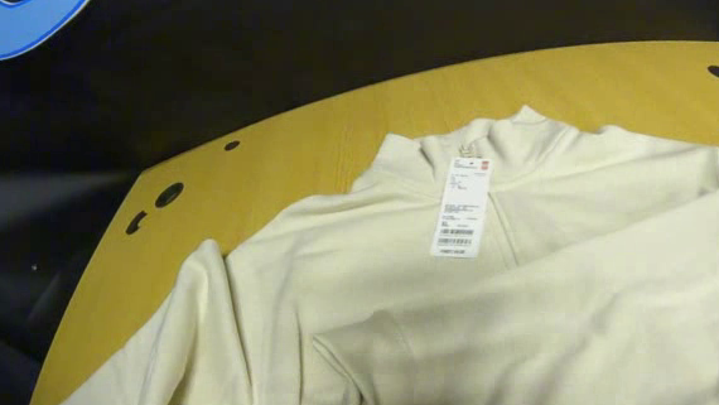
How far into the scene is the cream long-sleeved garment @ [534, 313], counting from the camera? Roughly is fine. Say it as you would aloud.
Twenty-four centimetres.
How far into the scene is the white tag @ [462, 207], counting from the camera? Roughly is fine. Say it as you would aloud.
Thirty-four centimetres.
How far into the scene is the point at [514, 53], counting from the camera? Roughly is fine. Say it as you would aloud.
Fifty-six centimetres.
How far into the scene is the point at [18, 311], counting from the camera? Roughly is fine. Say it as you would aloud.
Sixty centimetres.
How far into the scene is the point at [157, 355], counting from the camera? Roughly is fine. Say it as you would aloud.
Thirty centimetres.
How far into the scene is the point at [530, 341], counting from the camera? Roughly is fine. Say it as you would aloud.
Twenty-three centimetres.
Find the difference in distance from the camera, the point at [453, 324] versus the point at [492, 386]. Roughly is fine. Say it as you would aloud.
Four centimetres.
